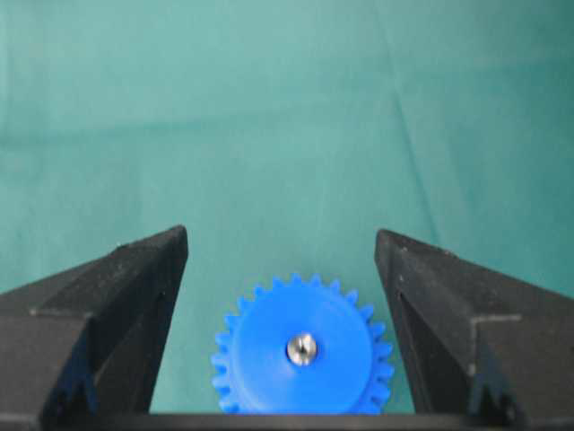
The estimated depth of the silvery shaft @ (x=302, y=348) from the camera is 239 millimeters.
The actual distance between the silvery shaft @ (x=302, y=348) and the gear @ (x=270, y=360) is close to 14 millimeters.
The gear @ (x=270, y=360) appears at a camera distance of 240 millimeters.
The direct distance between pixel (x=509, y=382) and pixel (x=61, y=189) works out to 300 millimeters.
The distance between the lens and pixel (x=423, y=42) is 374 millimeters.
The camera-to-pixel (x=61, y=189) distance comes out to 334 millimeters.
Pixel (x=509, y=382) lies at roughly 83 millimeters from the camera.
